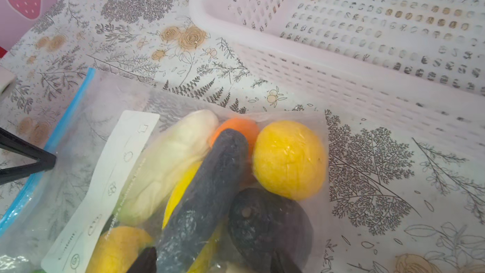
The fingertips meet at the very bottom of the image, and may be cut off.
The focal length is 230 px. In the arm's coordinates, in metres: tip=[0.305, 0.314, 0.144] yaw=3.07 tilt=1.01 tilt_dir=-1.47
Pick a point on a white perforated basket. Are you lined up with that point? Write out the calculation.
White perforated basket: pixel (396, 18)
Where the gripper would land if it went straight down: (251, 264)
Offset right in the image ≈ 0.182 m
Offset up in the image ≈ 0.220 m
Image right, in the arm's axes = (cos(yaw), sin(yaw)) = (cos(3.07), sin(3.07)) = (-0.997, 0.072)
Image up, in the arm's axes = (-sin(yaw), cos(yaw)) = (-0.072, -0.997)
Move = offset right × image right + offset up × image up = 0.182 × (-0.997, 0.072) + 0.220 × (-0.072, -0.997) = (-0.197, -0.206) m
New position = tip + move = (0.305, 0.314) + (-0.197, -0.206) = (0.108, 0.108) m
Length of the move = √((-0.197)² + (-0.206)²) = 0.285 m
Lined up (within 0.02 m)? 0.285 ≥ 0.02, so no
